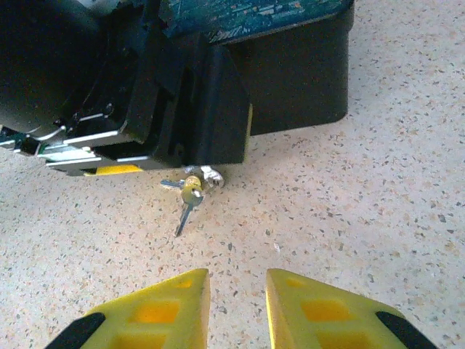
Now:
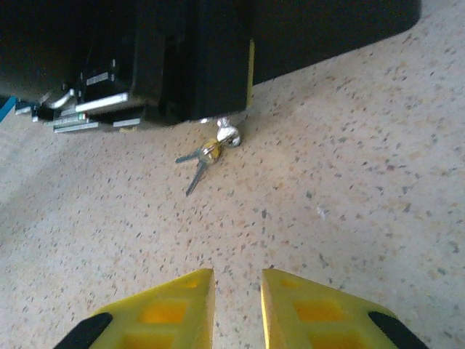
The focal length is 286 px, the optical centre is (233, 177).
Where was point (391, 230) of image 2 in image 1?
[329, 264]
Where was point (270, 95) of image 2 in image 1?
hidden
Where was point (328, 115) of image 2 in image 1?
[285, 167]
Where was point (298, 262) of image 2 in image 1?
[257, 289]
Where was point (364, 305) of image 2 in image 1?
on the gripper
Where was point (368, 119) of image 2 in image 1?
[314, 174]
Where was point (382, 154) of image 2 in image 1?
[324, 203]
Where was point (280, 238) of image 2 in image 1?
[243, 268]
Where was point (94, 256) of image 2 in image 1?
[58, 281]
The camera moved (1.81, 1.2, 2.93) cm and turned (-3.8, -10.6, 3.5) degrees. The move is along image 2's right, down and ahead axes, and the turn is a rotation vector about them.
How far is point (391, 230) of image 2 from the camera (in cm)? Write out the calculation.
Same point in image 1: (329, 264)
Lens distortion: small
With the camera's turn undone = (329, 264) rotated by (3.8, 10.6, -3.5) degrees = (395, 242)
Shift in y = 242 - 230 = 12 px
Pixels from centre = 242 - 177 = 65 px
Depth = (focal length * move down - pixels from centre * move ahead) / shift = (286 * 1.2 - 65 * 2.93) / 12 = (343.2 - 190.45) / 12 = 152.75 / 12 = 12.7 cm
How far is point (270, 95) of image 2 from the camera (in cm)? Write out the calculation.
Same point in image 1: hidden, so can't triangulate
Depth by eye ~ 19.3 cm
